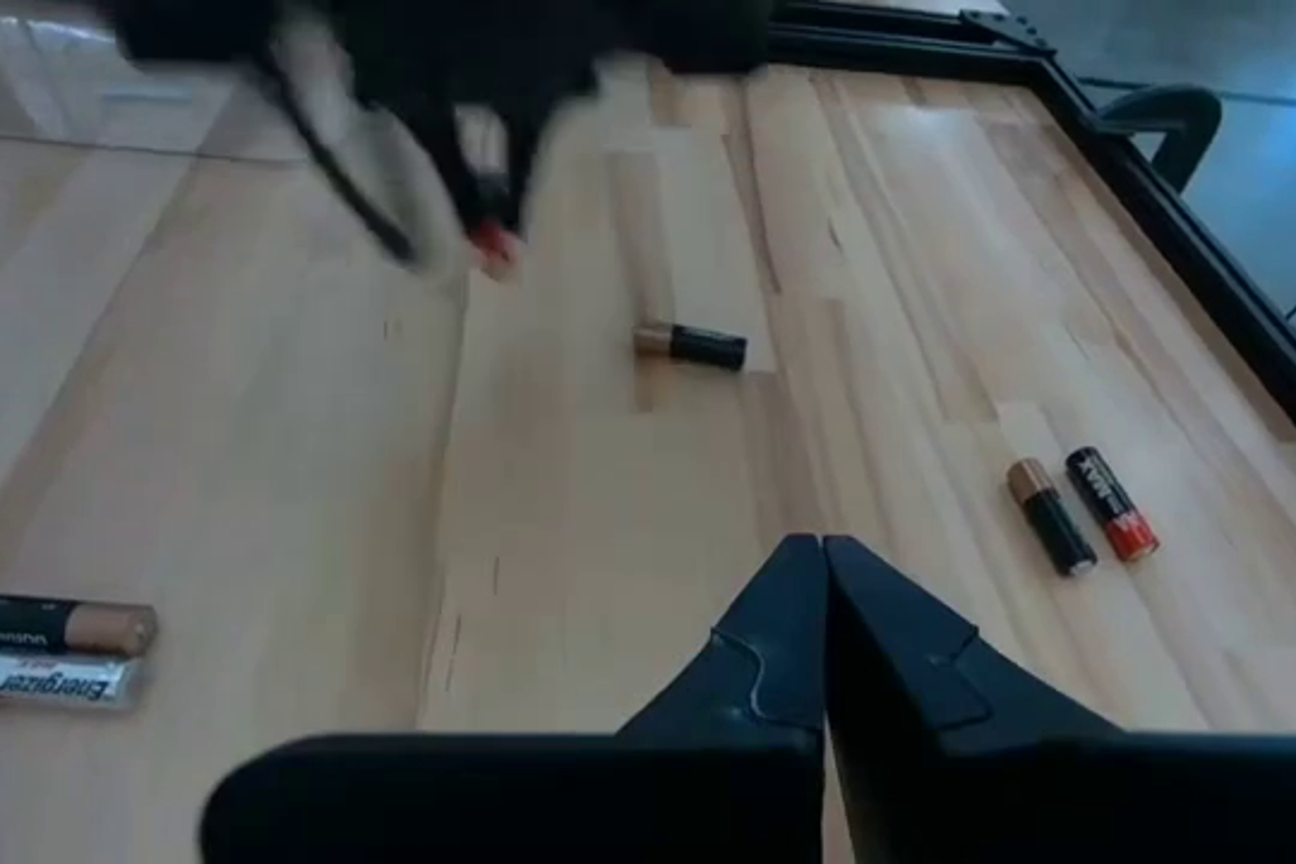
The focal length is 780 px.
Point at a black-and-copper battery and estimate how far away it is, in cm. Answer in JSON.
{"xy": [1030, 483], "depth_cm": 30.8}
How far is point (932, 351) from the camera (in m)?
0.367
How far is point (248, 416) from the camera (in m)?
0.287
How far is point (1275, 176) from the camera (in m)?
2.472
